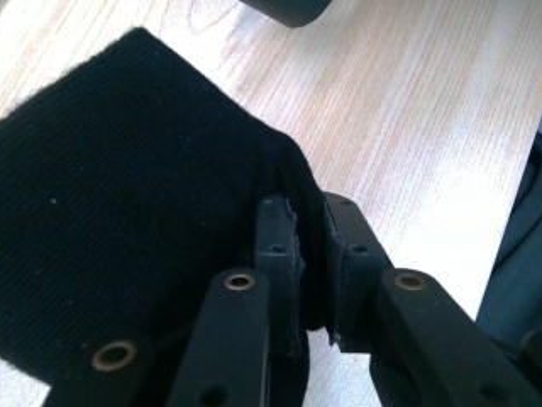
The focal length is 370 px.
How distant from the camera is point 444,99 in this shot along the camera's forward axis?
142mm

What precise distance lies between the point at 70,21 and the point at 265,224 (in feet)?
0.33

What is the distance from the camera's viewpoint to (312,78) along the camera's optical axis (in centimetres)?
13.4

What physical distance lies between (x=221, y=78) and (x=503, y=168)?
4.40 inches

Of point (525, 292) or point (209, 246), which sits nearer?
point (209, 246)

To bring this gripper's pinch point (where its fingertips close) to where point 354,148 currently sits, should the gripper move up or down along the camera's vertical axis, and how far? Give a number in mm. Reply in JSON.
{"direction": "up", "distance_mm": 27}

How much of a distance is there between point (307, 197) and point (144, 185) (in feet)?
0.13

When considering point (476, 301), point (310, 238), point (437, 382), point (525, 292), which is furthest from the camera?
point (525, 292)

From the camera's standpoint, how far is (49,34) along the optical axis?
0.12 meters

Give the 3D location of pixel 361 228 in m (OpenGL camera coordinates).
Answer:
(0.020, -0.006, -0.083)

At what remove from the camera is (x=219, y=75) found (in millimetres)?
128

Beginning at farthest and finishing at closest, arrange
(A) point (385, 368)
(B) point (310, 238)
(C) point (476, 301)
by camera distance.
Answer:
(C) point (476, 301) > (B) point (310, 238) > (A) point (385, 368)

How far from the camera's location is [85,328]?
7.8 centimetres

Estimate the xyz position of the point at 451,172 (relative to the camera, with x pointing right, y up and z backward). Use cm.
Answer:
(6.7, 1.2, -13.7)

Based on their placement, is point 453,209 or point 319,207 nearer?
point 319,207

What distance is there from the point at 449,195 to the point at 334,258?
3.08 inches

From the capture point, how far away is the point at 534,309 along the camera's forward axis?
19.0 centimetres

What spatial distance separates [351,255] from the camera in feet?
0.24

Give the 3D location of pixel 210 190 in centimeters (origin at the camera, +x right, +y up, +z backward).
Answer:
(-1.5, 0.3, -9.4)

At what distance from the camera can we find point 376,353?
2.92 inches

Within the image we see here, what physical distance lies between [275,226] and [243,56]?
0.07 metres

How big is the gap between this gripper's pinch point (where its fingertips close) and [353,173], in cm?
3.3

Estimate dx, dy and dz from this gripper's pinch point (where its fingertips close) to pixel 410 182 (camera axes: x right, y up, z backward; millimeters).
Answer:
(43, 15, -20)

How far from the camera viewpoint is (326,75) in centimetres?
13.5

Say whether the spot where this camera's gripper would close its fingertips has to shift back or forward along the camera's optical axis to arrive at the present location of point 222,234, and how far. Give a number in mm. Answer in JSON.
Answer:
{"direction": "back", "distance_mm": 19}

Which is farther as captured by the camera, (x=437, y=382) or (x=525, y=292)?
(x=525, y=292)
